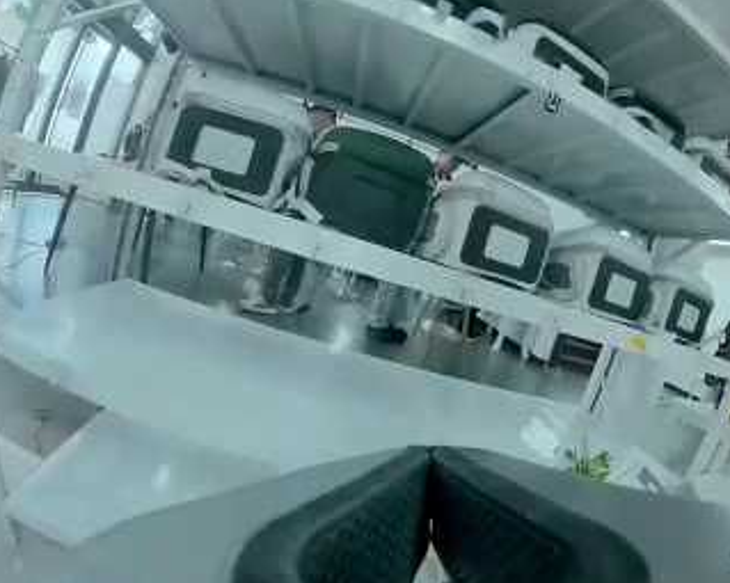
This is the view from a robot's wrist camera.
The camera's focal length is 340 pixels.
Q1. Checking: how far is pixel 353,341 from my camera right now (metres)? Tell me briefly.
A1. Pixel 353,341 appears at a camera distance of 2.692 m.

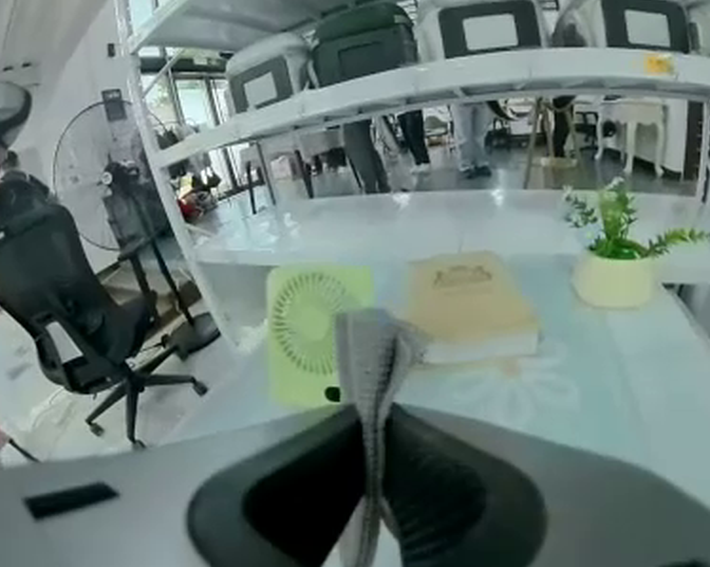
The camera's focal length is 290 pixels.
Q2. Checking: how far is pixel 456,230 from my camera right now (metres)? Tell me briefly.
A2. Pixel 456,230 appears at a camera distance of 0.721 m.

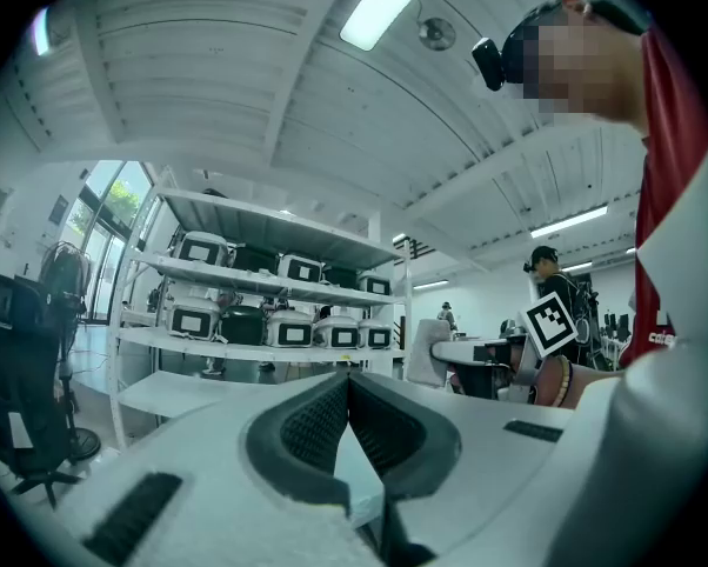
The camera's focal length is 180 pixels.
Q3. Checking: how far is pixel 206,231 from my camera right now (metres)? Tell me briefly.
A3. Pixel 206,231 appears at a camera distance of 1.197 m.

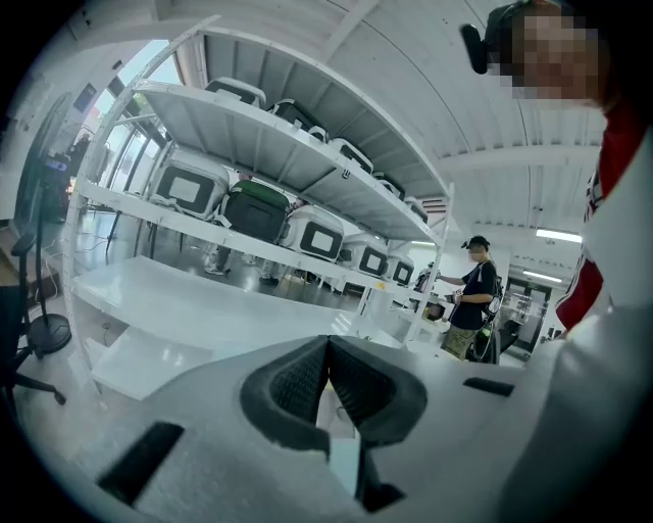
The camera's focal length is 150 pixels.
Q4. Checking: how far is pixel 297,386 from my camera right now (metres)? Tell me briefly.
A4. Pixel 297,386 appears at a camera distance of 0.070 m.

